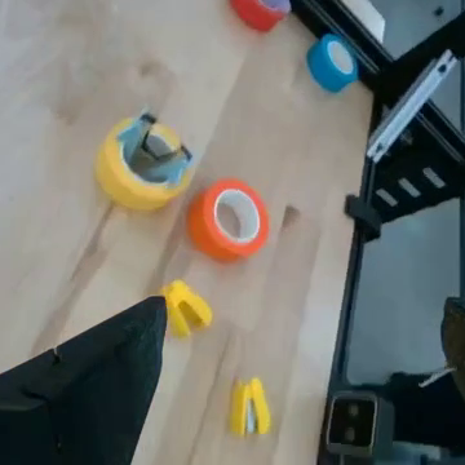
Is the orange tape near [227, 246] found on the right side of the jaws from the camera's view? no
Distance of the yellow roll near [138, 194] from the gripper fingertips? 19.8 cm
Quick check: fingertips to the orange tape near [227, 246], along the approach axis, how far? 19.2 cm
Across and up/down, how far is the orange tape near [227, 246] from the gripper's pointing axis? left: 3.6 cm and down: 5.7 cm
